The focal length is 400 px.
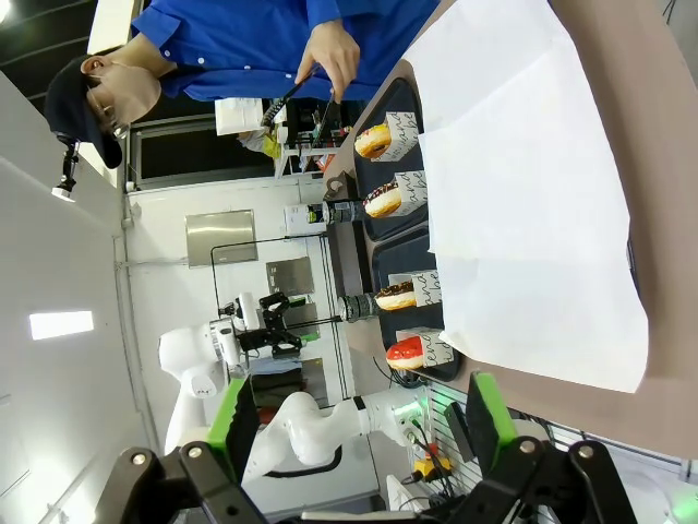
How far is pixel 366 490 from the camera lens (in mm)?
2817

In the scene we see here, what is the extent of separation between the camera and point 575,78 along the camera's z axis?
0.292 metres

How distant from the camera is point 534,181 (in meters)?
0.377

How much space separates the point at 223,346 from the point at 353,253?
461 millimetres

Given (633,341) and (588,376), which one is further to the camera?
(588,376)

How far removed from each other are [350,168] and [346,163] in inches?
2.08

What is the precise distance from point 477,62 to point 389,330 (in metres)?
0.610

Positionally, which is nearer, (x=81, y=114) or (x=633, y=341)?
(x=633, y=341)

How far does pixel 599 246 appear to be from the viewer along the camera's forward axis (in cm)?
30.7

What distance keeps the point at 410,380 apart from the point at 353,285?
1.049 ft

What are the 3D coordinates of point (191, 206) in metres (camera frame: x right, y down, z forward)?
(-1.324, -0.525, 3.098)

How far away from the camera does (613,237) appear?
29.0 centimetres

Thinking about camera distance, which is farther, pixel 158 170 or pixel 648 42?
pixel 158 170

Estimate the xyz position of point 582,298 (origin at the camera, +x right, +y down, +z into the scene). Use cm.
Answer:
(22.5, 2.8, 33.6)

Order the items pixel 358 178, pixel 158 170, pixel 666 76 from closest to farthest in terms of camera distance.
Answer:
pixel 666 76, pixel 358 178, pixel 158 170

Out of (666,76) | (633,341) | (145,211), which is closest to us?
(666,76)

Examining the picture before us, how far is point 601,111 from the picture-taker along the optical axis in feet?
0.985

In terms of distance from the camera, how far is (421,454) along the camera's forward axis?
3.708 feet

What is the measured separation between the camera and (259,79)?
74.5cm

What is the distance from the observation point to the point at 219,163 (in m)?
3.794

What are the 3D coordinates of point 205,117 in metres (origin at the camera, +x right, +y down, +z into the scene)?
(-1.484, -1.566, 3.676)

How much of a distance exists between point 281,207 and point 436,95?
2869 millimetres

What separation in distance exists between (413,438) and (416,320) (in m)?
0.495
